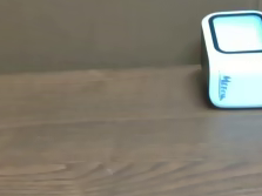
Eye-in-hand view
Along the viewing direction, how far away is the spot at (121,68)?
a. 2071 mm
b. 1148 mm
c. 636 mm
c

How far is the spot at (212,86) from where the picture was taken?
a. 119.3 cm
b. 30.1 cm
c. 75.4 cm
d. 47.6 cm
d

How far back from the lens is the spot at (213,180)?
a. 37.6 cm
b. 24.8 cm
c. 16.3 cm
a

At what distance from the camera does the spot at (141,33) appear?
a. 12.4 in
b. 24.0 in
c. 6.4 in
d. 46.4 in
b

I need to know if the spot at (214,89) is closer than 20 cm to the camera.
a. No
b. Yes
a

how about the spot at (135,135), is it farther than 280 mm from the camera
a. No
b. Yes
b

